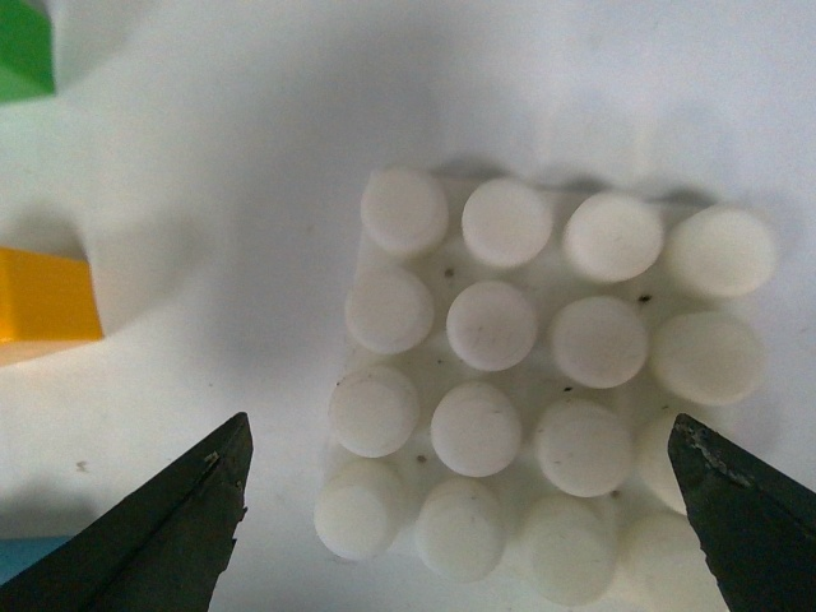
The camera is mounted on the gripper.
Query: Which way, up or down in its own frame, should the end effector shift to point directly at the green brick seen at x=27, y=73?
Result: up
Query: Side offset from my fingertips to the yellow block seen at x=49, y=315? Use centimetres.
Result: 12.7 cm to the left
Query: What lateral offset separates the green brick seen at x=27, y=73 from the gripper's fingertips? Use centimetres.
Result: 15.0 cm to the left
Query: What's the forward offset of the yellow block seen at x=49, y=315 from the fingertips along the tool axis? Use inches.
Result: 2.6 in
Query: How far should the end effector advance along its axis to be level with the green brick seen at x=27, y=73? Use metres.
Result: 0.131 m
